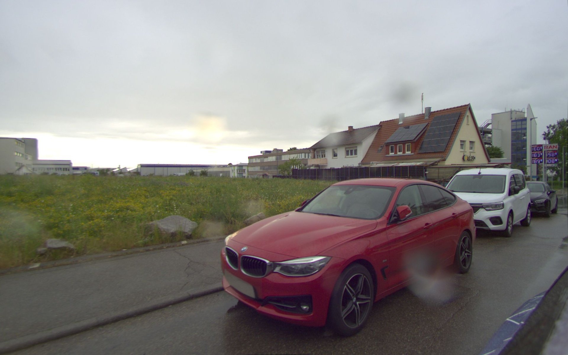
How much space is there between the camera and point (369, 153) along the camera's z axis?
3996 centimetres

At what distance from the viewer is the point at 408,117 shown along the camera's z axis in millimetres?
38506

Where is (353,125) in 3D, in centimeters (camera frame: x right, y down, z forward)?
(1188, -751, 4758)

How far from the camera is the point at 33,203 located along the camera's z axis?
399 inches

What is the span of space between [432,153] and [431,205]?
31120 mm

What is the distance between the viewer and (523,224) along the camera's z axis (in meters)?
9.39

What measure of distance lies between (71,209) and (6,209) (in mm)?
1559

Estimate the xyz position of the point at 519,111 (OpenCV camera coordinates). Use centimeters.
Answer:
(6389, -1611, 7859)

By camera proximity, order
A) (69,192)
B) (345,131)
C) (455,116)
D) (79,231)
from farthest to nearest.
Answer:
(345,131)
(455,116)
(69,192)
(79,231)

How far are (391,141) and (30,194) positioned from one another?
34.7m

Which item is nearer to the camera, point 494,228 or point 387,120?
point 494,228

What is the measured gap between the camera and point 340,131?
50.0 m

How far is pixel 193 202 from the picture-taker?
9.82 meters

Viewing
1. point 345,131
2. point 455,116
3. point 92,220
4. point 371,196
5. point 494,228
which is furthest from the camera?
point 345,131

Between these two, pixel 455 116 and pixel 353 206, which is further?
pixel 455 116

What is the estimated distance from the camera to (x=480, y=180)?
9.58 meters

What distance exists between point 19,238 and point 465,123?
36.5m

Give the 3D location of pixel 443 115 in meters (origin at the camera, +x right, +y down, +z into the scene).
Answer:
(18.71, -6.47, 33.63)

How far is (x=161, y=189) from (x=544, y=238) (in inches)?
594

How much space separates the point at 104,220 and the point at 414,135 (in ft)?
112

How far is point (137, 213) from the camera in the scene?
696cm

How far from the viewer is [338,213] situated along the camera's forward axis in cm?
512

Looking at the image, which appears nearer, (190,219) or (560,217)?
(190,219)
